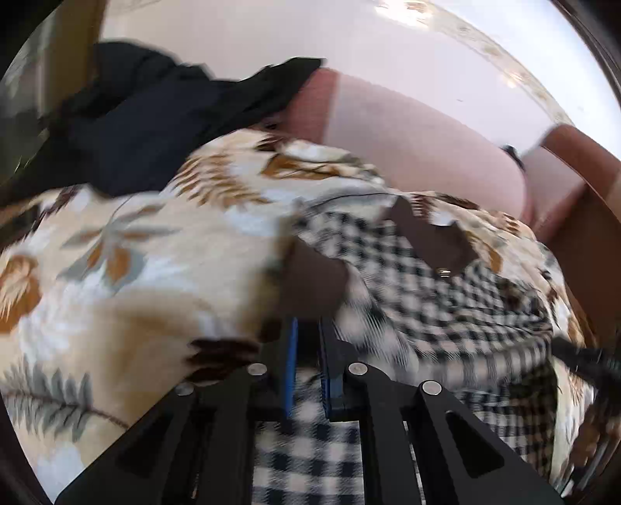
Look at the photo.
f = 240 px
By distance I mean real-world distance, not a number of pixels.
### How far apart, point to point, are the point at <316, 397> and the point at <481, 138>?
Close to 0.726 m.

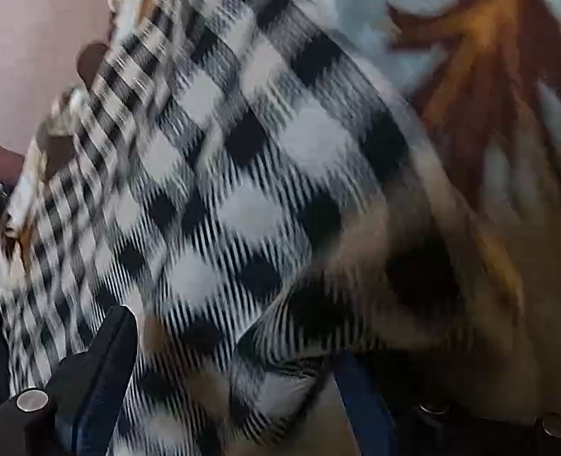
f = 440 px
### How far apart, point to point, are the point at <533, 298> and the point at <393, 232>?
Close to 0.034 m.

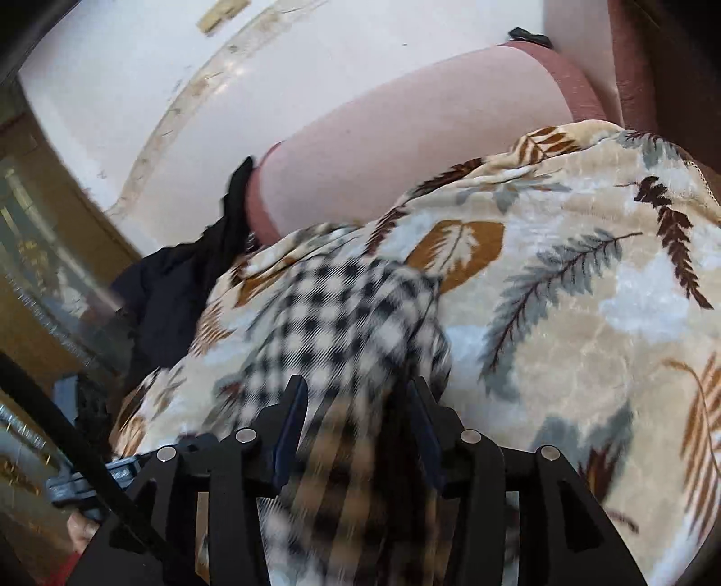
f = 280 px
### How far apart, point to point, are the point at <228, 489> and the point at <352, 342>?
Close to 0.133 m.

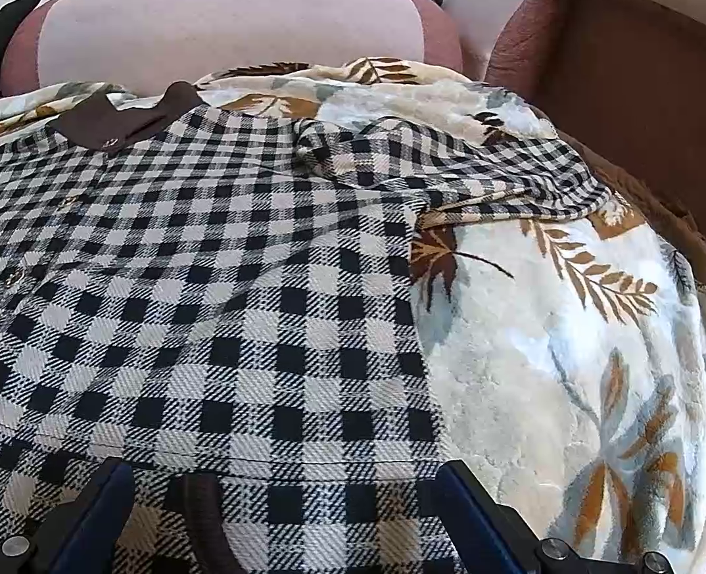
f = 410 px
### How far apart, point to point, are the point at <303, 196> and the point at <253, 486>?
Close to 0.181 m.

